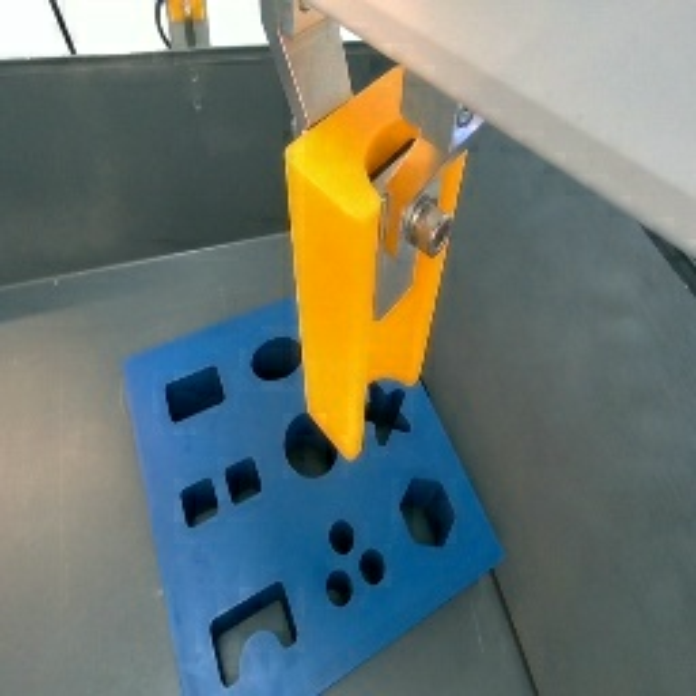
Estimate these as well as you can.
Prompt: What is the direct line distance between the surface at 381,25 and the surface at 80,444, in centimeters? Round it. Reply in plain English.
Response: Best guess: 38 centimeters.

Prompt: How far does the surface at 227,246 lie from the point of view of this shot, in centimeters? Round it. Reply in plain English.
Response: Depth: 48 centimeters.

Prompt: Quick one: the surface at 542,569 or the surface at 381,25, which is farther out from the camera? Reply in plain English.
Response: The farther one is the surface at 542,569.

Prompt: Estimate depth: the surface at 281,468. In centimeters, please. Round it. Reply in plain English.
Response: That's 32 centimeters.

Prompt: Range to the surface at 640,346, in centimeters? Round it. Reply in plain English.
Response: I'd say 32 centimeters.

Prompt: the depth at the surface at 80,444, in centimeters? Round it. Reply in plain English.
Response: I'd estimate 36 centimeters.

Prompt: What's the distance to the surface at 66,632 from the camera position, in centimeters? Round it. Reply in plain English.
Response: The surface at 66,632 sits about 30 centimeters away.

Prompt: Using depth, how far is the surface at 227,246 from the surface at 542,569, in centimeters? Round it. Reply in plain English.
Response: Best guess: 39 centimeters.

